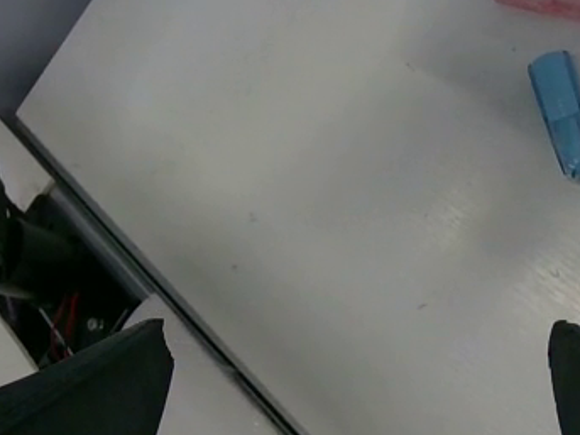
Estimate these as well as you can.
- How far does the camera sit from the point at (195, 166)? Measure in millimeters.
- roughly 571 mm
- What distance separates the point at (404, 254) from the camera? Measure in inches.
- roughly 16.5 in
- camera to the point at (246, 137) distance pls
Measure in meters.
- roughly 0.547 m
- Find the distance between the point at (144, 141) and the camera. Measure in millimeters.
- roughly 625 mm
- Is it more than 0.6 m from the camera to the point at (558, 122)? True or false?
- false
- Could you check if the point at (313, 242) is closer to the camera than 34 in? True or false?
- true
